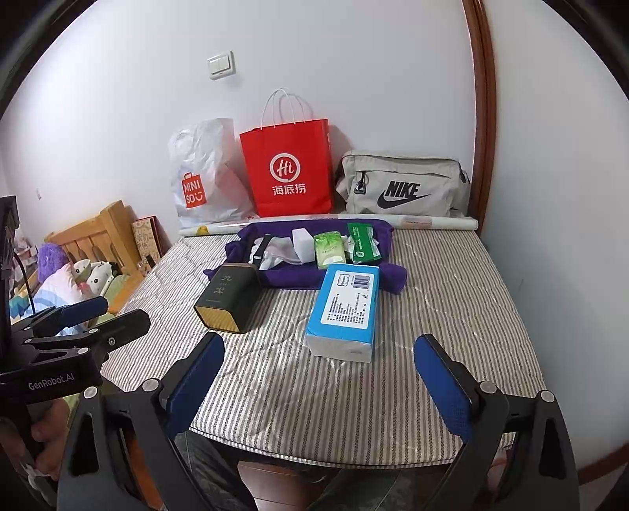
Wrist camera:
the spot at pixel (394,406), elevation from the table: 0 millimetres
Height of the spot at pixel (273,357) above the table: 0 millimetres
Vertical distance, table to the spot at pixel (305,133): 247 millimetres
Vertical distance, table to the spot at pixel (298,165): 161 millimetres
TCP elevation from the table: 211 millimetres
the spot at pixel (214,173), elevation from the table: 186 millimetres
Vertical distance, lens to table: 320 millimetres
